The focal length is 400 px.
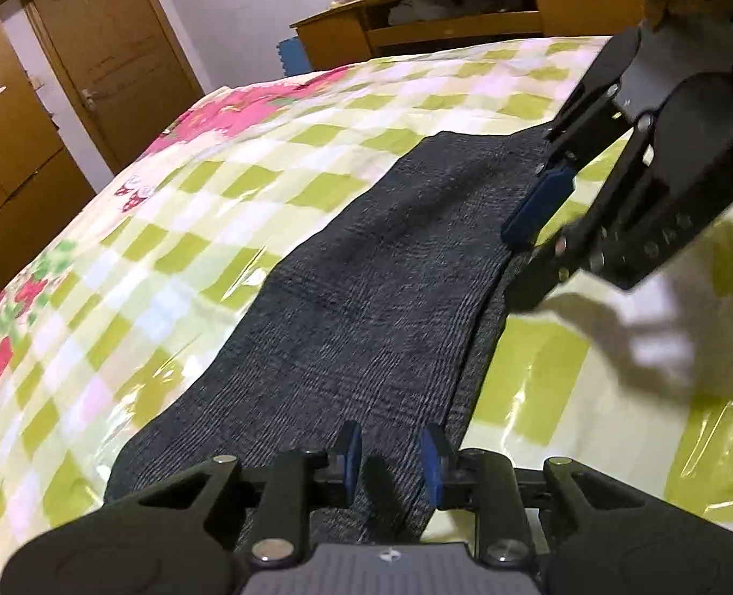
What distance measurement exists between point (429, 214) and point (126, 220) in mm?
451

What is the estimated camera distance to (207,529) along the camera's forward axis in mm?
63

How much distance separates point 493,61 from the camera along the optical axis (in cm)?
50.8

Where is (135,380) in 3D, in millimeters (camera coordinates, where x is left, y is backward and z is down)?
(173, -260, 57)

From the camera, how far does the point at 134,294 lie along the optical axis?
0.35 m

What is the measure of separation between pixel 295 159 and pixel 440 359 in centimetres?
32.0

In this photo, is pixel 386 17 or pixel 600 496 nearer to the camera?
pixel 600 496

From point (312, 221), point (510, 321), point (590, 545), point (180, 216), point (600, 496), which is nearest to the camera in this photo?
point (590, 545)

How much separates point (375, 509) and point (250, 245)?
244mm

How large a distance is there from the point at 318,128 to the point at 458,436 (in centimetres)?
43.5

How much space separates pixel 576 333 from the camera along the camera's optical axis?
16.7 centimetres

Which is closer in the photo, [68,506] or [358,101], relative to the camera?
[68,506]

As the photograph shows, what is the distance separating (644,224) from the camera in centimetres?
10.0

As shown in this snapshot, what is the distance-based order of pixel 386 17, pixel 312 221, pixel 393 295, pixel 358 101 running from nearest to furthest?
pixel 393 295, pixel 312 221, pixel 358 101, pixel 386 17

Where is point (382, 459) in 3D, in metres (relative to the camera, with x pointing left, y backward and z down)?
(-0.006, -0.159, 0.067)

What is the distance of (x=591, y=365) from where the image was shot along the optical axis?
0.15m

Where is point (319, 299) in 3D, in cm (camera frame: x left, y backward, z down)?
(2.8, -24.0, 0.1)

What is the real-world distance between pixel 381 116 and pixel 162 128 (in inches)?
108.23

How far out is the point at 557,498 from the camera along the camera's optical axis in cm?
7.6

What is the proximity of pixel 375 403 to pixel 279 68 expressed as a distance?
103.52 inches

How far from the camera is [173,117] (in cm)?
255.4

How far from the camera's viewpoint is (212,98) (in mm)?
1179
